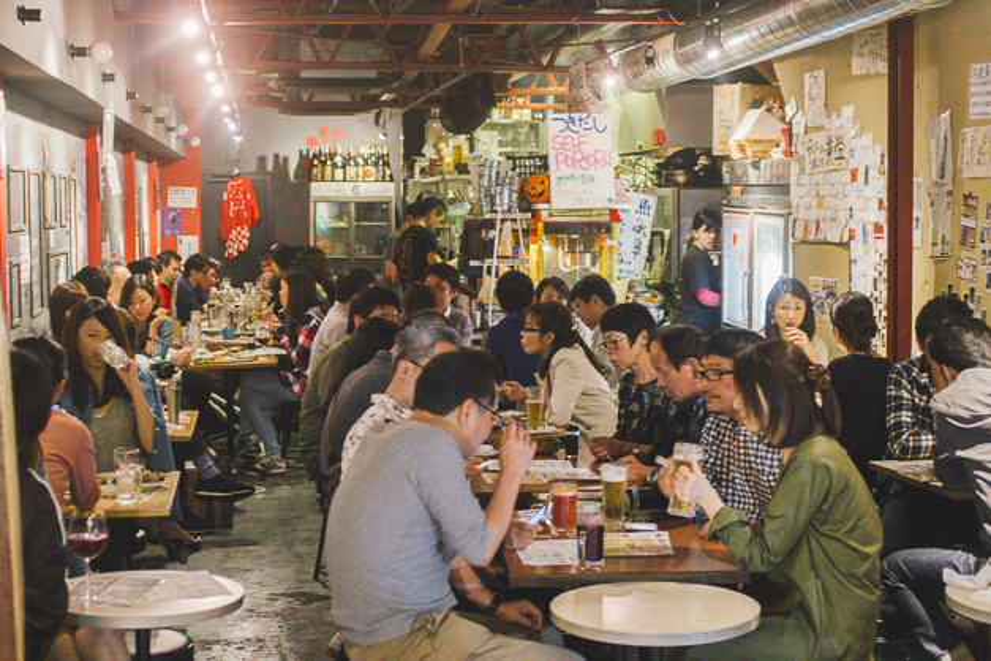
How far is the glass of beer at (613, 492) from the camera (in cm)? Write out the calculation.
Endpoints: (613, 463), (613, 530)
Real size ≈ 22.6 cm
Apparent size = 530 − 463 = 67 px
Focal length ≈ 1030 px
Depth = focal length × real size / apparent size = 1030 × 22.6 / 67 = 347.4 cm
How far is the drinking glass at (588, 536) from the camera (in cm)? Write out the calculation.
Endpoints: (590, 510), (590, 569)
Real size ≈ 17.8 cm
Apparent size = 569 − 510 = 59 px
Depth = focal length × real size / apparent size = 1030 × 17.8 / 59 = 310.7 cm
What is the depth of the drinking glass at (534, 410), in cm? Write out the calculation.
Endpoints: (534, 386), (534, 429)
Real size ≈ 21.4 cm
Apparent size = 429 − 386 = 43 px
Depth = focal length × real size / apparent size = 1030 × 21.4 / 43 = 512.6 cm
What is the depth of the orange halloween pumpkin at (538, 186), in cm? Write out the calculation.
Endpoints: (537, 173), (537, 203)
Real size ≈ 28.7 cm
Apparent size = 203 − 173 = 30 px
Depth = focal length × real size / apparent size = 1030 × 28.7 / 30 = 985.4 cm
